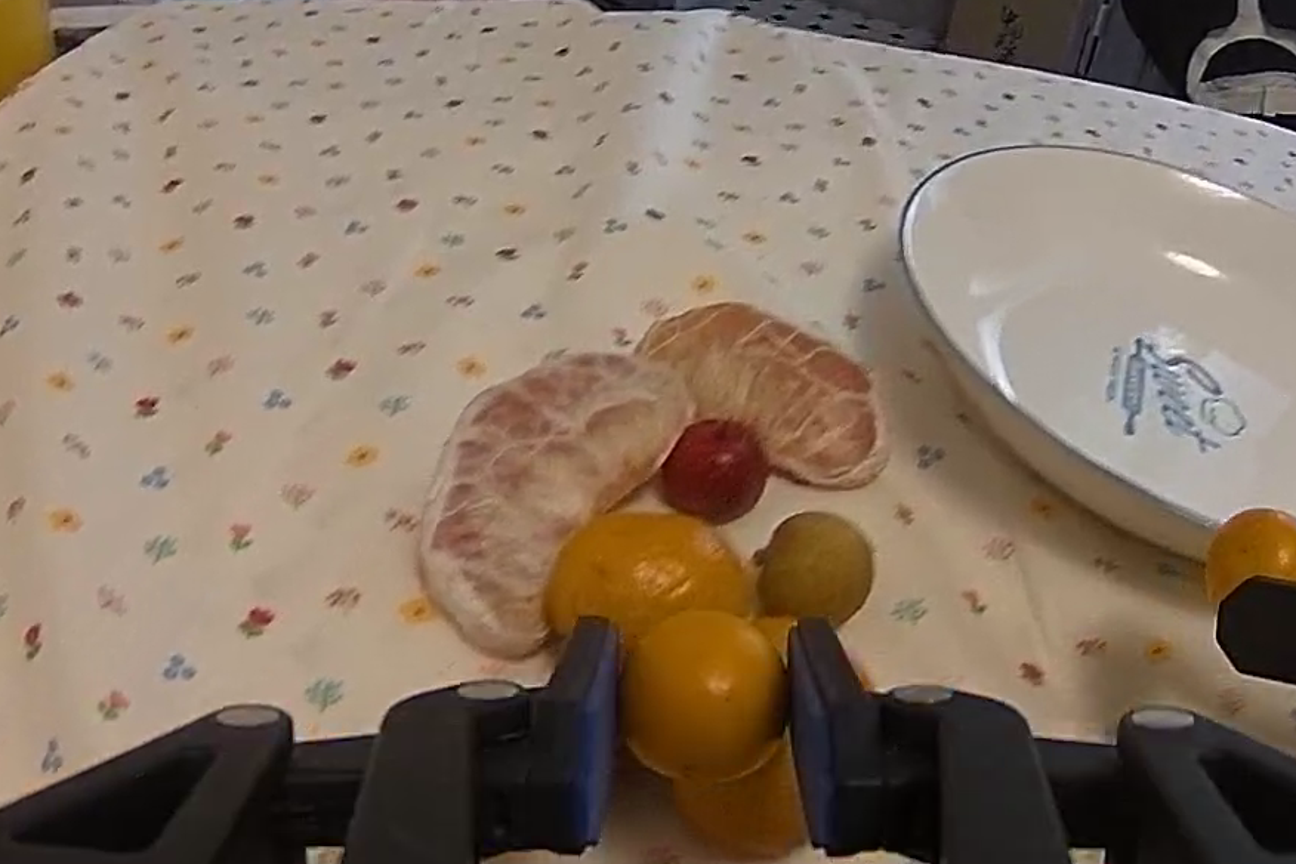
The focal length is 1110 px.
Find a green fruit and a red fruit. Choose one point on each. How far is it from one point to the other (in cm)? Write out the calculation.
Green fruit: pixel (814, 559), depth: about 23.7 cm
Red fruit: pixel (716, 472), depth: about 26.3 cm
Gap in the image plane: about 2.7 cm
Depth gap = 26.3 - 23.7 = 2.6 cm
Total distance = sqrt(gap in the image plane^2 + depth gap^2) = sqrt(2.7^2 + 2.6^2) = 3.7 cm
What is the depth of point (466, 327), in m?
0.31
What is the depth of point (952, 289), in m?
0.33
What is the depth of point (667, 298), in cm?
33.6
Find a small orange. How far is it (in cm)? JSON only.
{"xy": [1258, 540], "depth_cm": 19.7}
